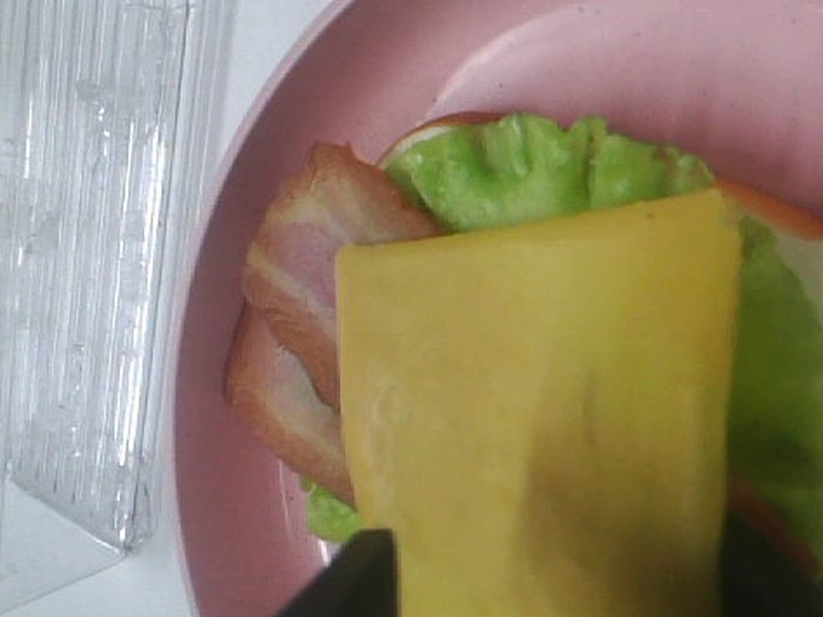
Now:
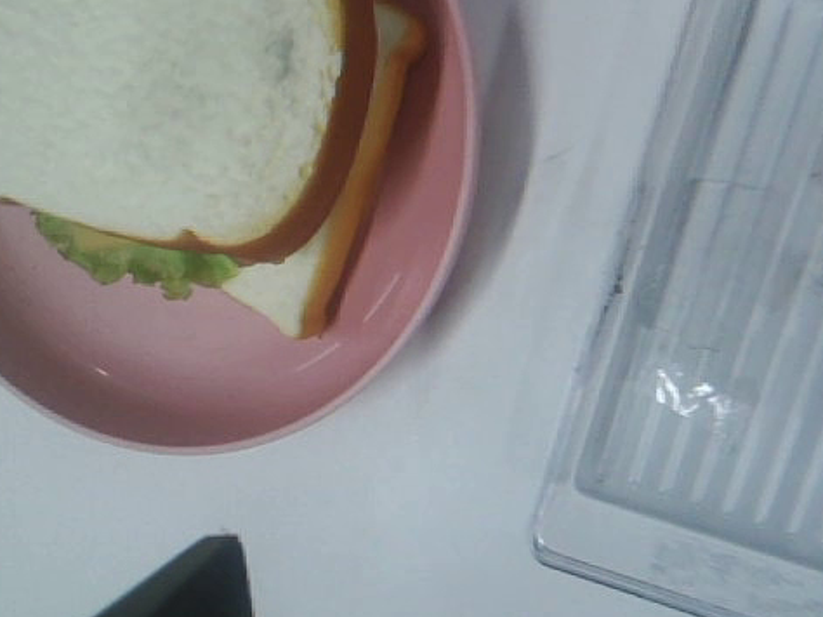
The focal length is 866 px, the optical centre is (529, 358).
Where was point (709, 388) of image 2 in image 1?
out of view
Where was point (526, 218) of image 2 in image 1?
out of view
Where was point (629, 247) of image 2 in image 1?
out of view
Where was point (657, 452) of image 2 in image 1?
out of view
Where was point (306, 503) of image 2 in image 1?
out of view
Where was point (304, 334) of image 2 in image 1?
out of view
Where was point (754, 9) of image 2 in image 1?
out of view
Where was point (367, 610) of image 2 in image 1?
out of view
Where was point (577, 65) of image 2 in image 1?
out of view
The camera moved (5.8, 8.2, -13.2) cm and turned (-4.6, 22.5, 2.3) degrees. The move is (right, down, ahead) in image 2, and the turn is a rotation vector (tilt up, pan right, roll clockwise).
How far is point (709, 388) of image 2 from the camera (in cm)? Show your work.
Match in image 1: out of view, so can't triangulate
Depth by eye ≈ 28.8 cm
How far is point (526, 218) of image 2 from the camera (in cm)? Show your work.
Match in image 1: out of view, so can't triangulate
Depth by eye ≈ 28.9 cm
